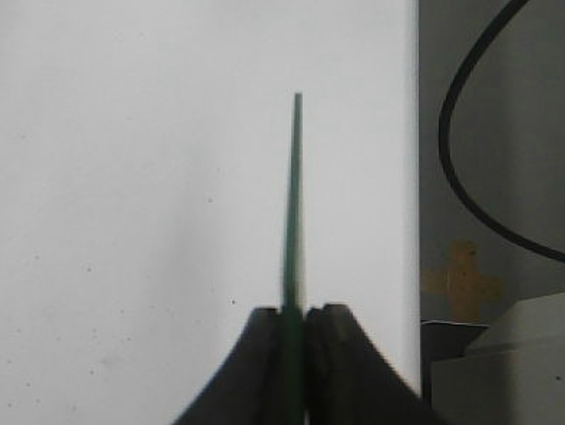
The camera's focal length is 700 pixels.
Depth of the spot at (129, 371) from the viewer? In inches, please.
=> 9.8 inches
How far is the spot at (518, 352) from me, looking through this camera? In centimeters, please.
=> 66.6 centimeters
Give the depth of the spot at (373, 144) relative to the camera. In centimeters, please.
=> 29.5 centimeters
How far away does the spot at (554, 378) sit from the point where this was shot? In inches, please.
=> 24.1 inches
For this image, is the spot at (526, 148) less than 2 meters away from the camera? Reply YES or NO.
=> YES
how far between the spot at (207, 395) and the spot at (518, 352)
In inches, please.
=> 24.8 inches
